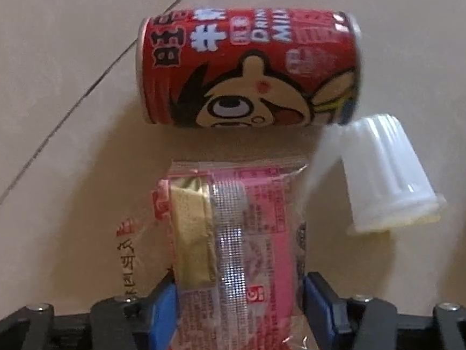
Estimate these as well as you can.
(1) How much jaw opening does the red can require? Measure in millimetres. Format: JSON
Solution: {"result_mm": 47}
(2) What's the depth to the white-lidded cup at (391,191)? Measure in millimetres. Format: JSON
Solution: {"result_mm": 156}
